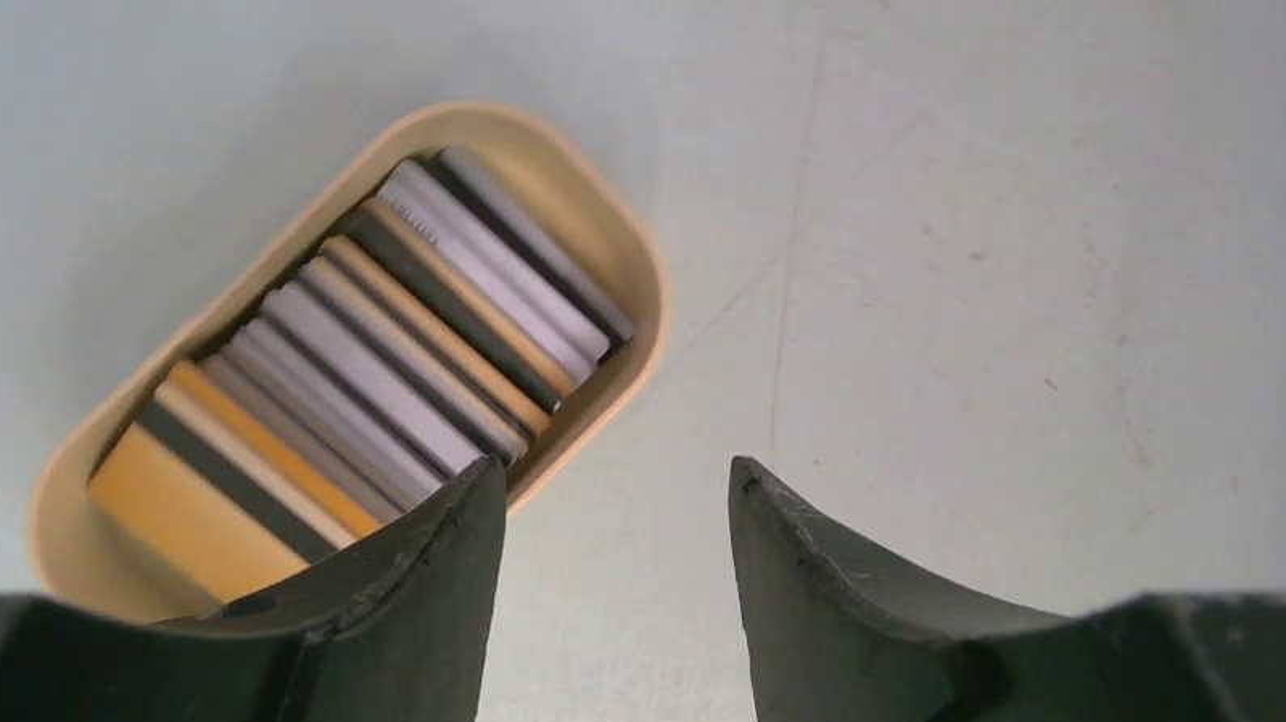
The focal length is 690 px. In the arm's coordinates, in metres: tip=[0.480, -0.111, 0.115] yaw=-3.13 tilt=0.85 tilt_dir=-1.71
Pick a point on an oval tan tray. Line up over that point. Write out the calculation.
Oval tan tray: pixel (100, 574)
Spot straight below the gripper: (583, 439)
Gap right in the picture ≈ -0.139 m
Gap up in the picture ≈ -0.038 m
Picture right, in the arm's axes = (cos(yaw), sin(yaw)) = (cos(-3.13), sin(-3.13)) = (-1.000, -0.012)
Picture up, in the arm's axes = (-sin(yaw), cos(yaw)) = (0.012, -1.000)
Move = gap right × picture right + gap up × picture up = -0.139 × (-1.000, -0.012) + (-0.038) × (0.012, -1.000) = (0.139, 0.040) m
Target = tip + move = (0.480, -0.111) + (0.139, 0.040) = (0.619, -0.071) m
Length of the move = √(0.139² + 0.040²) = 0.145 m
Lined up already (within 0.02 m)? 0.145 ≥ 0.02, so no
